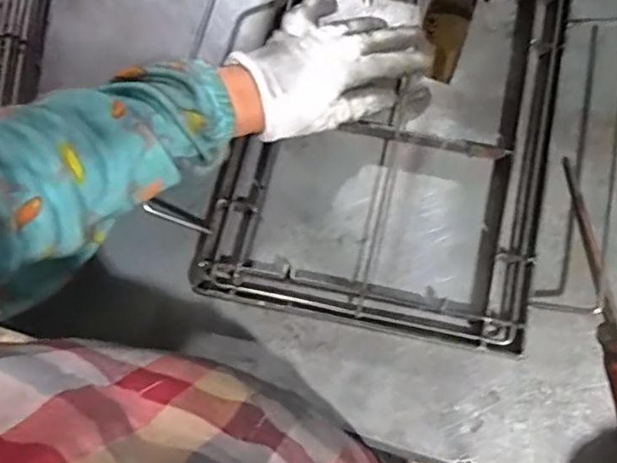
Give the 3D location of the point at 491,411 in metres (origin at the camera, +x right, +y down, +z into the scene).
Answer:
(0.131, 0.128, 0.425)

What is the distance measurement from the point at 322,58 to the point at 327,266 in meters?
0.16

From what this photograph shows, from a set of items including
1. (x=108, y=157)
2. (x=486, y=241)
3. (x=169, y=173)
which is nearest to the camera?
(x=108, y=157)

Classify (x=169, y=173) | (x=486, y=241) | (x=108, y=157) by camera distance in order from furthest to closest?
(x=486, y=241)
(x=169, y=173)
(x=108, y=157)

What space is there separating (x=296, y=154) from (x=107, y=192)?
0.15 m

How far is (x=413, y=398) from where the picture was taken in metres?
0.43

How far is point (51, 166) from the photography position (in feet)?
1.19

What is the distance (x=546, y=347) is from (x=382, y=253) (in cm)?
13.9

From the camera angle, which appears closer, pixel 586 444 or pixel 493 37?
pixel 586 444

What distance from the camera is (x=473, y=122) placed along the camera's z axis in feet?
1.60

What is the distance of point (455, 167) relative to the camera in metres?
0.47

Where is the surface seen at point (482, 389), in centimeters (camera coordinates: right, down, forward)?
(12.5, 11.3, 42.9)

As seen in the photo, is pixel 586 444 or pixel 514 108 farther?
pixel 514 108

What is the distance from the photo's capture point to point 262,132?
0.44 m

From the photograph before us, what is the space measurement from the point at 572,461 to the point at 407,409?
12.0 centimetres

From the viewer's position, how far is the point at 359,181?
18.99 inches

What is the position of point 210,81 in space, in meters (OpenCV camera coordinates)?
(-0.063, -0.099, 0.415)

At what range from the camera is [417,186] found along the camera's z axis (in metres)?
0.48

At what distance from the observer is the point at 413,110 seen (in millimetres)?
496

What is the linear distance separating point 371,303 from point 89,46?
0.32 m

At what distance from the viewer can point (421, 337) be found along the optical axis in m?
0.44

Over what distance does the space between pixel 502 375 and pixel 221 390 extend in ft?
0.68
